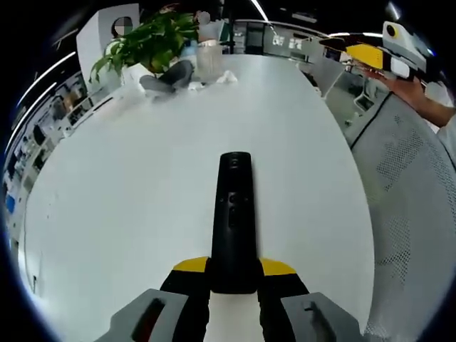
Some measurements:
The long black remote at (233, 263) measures 0.034 meters across.
